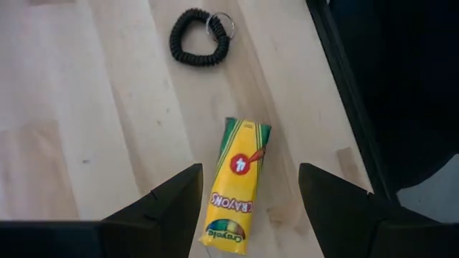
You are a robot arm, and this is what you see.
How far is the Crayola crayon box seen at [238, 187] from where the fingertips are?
0.06 m.
